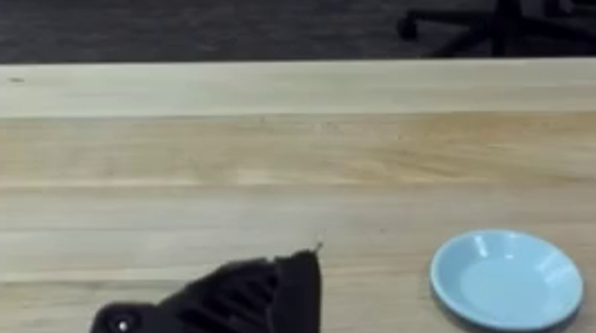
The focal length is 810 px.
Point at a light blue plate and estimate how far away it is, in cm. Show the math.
Location: (508, 280)
Endpoints: (429, 271), (581, 293)
Size in pixels = √((581 − 429)² + (293 − 271)²) = 154 px
Actual size ≈ 8.0 cm
Distance = focal length × actual size / size in pixels = 810 × 8.0 / 154 = 42.1 cm
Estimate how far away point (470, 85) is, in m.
0.633
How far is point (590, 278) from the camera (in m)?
0.449
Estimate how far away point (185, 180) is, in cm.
53.2
